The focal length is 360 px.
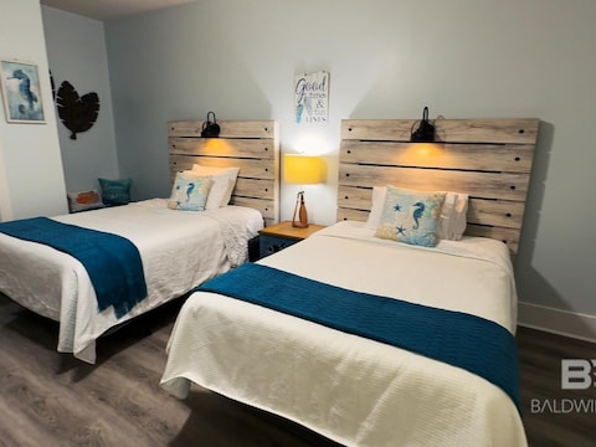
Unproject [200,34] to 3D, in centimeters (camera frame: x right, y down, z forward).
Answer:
(-95, -185, 357)

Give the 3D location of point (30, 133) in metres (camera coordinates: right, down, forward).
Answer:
(-2.28, -0.77, 3.11)

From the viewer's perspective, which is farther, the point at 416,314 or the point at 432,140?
the point at 432,140

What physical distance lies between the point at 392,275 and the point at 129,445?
146 centimetres

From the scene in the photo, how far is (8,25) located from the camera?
2.90 m

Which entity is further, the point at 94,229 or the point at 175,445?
the point at 94,229

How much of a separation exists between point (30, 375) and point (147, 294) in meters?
0.73

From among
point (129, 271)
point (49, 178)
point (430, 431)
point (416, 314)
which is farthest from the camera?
point (49, 178)

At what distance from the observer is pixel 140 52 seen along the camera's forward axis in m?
3.97

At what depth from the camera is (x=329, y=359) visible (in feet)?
4.26

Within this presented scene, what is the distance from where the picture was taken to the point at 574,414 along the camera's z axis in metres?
1.86

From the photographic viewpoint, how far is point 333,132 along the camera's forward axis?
3111mm

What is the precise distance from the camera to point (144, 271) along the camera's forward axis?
2.34 metres

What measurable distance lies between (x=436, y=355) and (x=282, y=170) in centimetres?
255

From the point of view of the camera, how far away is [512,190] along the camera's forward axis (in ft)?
8.03

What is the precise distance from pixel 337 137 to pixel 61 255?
218 centimetres

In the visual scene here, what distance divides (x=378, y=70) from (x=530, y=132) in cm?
116

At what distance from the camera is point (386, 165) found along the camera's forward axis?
112 inches

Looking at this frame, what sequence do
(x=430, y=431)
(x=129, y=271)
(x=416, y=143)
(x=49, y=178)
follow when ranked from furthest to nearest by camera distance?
(x=49, y=178)
(x=416, y=143)
(x=129, y=271)
(x=430, y=431)

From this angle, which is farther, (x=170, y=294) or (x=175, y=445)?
(x=170, y=294)

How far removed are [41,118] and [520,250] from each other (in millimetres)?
4023

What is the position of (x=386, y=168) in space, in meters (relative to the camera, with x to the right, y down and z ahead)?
(0.69, -0.43, 2.84)

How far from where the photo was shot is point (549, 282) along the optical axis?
2.56 m
